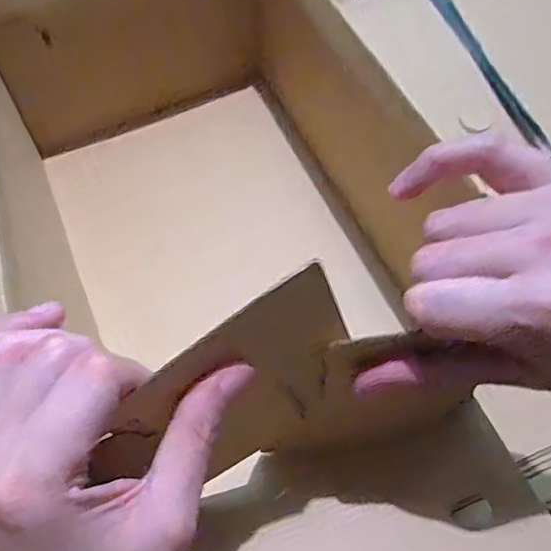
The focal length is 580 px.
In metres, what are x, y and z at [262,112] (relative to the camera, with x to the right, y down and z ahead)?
(-0.013, -0.118, 0.503)

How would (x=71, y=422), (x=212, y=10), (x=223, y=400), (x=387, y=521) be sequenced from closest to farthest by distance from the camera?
1. (x=71, y=422)
2. (x=223, y=400)
3. (x=387, y=521)
4. (x=212, y=10)

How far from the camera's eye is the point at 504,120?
1.693ft

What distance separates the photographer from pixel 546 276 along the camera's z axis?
0.718 feet

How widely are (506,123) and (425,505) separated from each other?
0.328 m

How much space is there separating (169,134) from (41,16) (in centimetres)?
11.6

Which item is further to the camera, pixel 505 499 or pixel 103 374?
pixel 505 499

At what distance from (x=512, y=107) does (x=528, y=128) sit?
0.024 metres

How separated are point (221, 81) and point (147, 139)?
0.240ft

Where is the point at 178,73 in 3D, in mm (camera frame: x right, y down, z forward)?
(-77, -144, 491)

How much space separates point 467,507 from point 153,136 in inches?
14.52

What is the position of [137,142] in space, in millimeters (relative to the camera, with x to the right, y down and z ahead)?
(-113, -98, 500)

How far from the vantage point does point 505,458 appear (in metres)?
0.319

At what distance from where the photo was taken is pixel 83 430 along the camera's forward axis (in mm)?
180

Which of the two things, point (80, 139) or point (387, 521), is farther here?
point (80, 139)

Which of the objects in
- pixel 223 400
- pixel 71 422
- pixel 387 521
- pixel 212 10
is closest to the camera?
pixel 71 422

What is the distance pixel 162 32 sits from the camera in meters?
0.472

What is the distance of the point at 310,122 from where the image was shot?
0.463 meters

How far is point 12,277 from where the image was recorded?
0.892 feet

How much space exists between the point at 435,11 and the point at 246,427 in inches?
16.58

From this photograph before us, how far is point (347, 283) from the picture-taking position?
42.1 centimetres

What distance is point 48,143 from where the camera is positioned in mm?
484

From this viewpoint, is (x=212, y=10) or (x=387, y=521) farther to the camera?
(x=212, y=10)
